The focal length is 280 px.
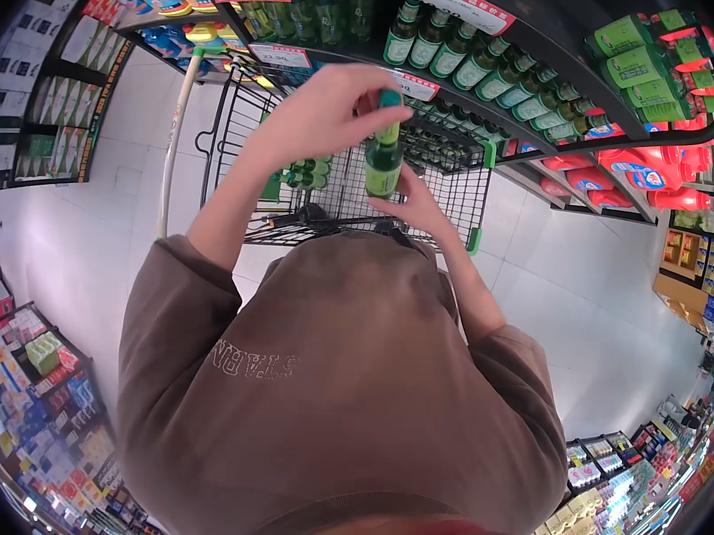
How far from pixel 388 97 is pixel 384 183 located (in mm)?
157

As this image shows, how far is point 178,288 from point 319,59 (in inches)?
24.33

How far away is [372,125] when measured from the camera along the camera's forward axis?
219 millimetres

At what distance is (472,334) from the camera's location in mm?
402

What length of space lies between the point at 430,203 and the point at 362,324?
22.7 cm

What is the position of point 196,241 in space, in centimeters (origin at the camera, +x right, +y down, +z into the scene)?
(-17.9, -2.8, 26.9)

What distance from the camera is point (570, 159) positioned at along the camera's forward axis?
722 millimetres

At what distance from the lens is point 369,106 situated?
0.793 ft

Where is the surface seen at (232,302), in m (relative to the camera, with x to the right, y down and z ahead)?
(-0.147, 0.042, 0.302)

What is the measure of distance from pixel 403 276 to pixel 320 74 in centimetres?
30.8

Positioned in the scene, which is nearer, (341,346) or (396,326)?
(341,346)

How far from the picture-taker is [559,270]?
1.38m

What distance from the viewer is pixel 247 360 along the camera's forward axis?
0.22m

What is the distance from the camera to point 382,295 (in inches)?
14.25

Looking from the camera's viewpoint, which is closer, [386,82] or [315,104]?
[315,104]

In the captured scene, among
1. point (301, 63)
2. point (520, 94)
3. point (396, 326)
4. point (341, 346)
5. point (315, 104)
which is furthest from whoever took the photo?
point (301, 63)

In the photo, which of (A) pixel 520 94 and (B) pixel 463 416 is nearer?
(B) pixel 463 416

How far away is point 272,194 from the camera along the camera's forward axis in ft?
2.75

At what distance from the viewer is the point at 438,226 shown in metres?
0.42

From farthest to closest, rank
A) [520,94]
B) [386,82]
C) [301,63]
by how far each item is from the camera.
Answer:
[301,63] → [520,94] → [386,82]

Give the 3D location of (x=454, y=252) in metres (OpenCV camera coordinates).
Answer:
(0.154, -0.024, 0.418)

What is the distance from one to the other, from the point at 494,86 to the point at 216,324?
596mm

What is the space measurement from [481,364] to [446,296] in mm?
142
